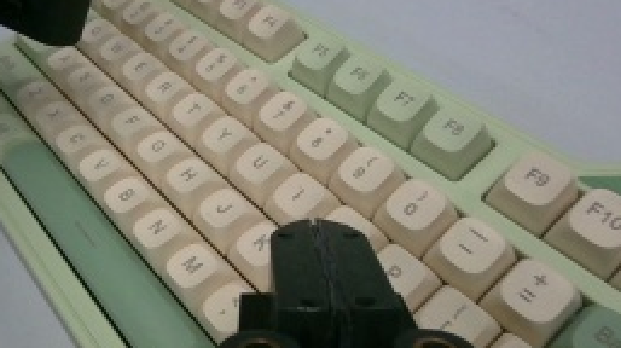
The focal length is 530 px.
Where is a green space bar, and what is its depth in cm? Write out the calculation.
Location: (155, 325)
Edges: (79, 279), (126, 245)
Size in pixels = √((126 - 79)² + (279 - 245)²) = 58 px
Real size ≈ 1.7 cm
Distance = focal length × real size / size in pixels = 530 × 1.7 / 58 = 15.5 cm
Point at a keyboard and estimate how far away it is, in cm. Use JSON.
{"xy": [199, 129], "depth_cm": 18.4}
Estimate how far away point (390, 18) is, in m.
0.251
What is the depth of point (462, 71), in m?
0.223
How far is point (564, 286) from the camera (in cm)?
12.5
